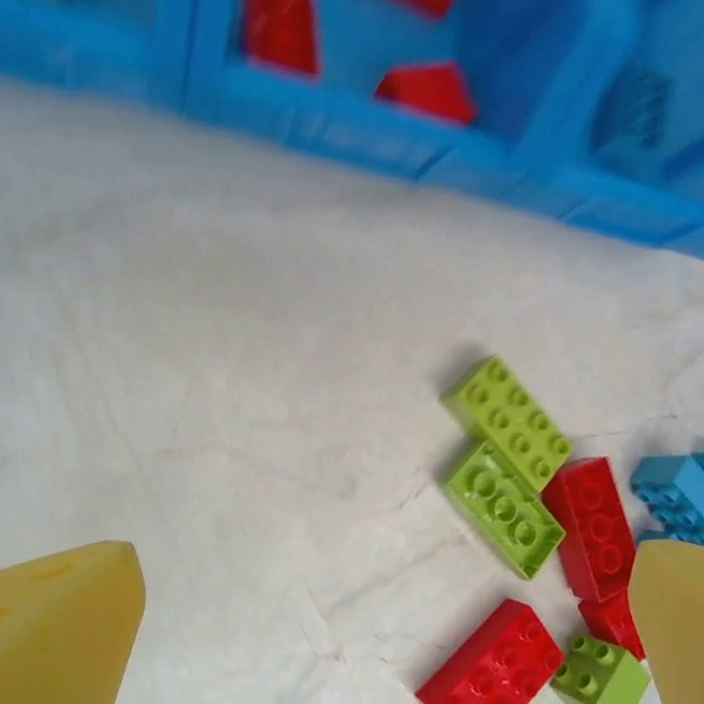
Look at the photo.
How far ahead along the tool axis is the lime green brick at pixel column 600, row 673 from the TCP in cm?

10.4

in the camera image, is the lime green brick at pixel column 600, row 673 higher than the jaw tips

no

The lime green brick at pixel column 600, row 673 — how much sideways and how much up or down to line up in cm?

10.0 right and 17.6 down

